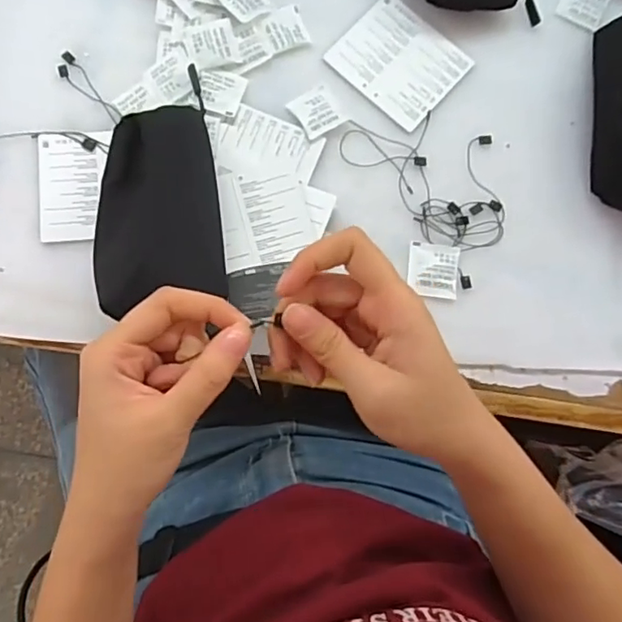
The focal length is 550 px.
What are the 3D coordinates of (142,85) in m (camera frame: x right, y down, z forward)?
(-0.140, -0.187, 0.435)

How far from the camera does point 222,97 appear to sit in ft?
1.444

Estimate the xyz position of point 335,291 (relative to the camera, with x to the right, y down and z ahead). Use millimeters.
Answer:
(12, -10, 270)

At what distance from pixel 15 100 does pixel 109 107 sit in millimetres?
77

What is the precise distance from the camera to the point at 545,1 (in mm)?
488

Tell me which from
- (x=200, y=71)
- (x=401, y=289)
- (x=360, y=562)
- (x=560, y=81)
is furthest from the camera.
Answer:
(x=560, y=81)

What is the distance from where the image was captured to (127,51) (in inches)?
17.45

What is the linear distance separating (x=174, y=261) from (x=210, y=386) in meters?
0.120

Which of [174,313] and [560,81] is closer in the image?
[174,313]

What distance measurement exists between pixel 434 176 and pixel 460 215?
39 mm

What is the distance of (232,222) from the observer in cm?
42.1

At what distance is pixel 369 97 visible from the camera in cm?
46.3

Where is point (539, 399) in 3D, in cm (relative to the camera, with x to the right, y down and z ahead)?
(17.8, 6.8, 45.4)

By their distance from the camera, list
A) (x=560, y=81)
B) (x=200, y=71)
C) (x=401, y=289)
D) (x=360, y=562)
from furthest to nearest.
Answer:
(x=560, y=81) > (x=200, y=71) > (x=360, y=562) > (x=401, y=289)

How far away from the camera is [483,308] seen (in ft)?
1.491

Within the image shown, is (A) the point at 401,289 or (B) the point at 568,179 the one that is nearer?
(A) the point at 401,289

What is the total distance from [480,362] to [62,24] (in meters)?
0.448

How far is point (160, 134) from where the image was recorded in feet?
1.278

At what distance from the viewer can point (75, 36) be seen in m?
0.441

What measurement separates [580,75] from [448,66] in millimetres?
114

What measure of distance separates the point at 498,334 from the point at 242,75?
0.983ft

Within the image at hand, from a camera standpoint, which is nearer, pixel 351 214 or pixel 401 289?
pixel 401 289

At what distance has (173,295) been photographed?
0.854 feet
